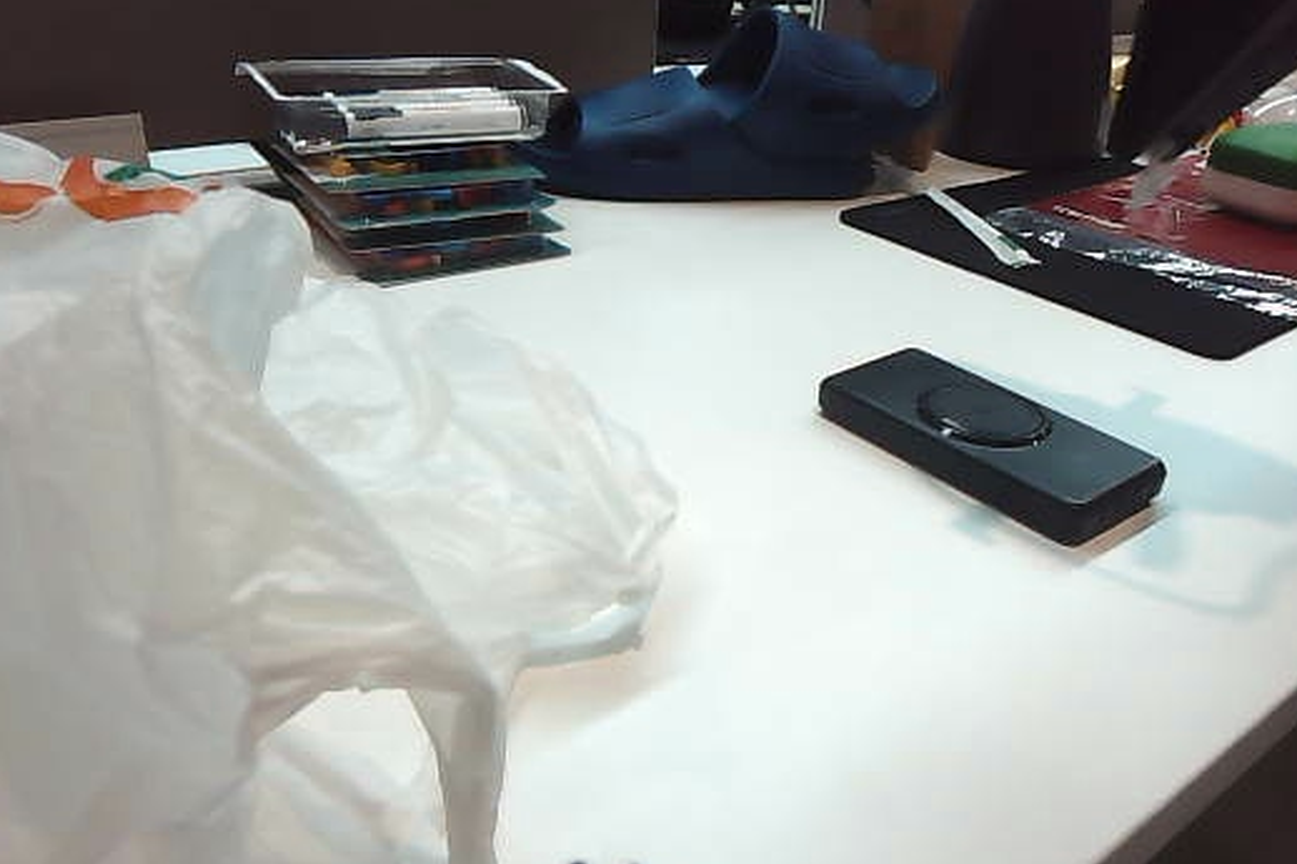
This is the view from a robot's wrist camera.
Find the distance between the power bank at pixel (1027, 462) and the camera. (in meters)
Approx. 0.46 meters.
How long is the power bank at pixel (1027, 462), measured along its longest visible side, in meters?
Approx. 0.14 meters.
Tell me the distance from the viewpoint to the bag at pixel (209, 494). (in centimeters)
Approx. 20 centimeters.
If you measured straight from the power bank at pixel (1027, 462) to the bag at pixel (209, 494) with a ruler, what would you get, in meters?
Approx. 0.34 meters.
